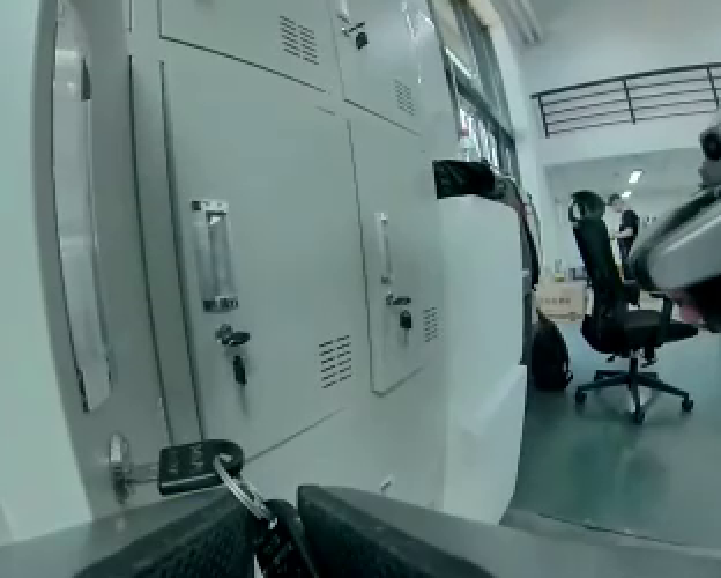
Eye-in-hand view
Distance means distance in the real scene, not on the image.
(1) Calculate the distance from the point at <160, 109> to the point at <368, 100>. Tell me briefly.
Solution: Just about 389mm.
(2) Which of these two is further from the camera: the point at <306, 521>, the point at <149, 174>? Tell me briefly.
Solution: The farther one is the point at <149, 174>.
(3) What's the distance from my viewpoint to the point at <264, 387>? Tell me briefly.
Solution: It's roughly 365mm from the lens.
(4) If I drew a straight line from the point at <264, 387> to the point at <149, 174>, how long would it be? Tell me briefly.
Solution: Roughly 251mm in a straight line.
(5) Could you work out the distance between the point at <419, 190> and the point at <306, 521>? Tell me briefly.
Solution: Close to 680mm.
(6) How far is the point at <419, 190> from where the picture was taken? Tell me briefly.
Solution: Looks like 702mm.
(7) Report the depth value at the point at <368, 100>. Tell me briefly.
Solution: Depth: 576mm.
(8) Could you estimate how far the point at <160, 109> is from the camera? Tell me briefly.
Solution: 280mm from the camera.
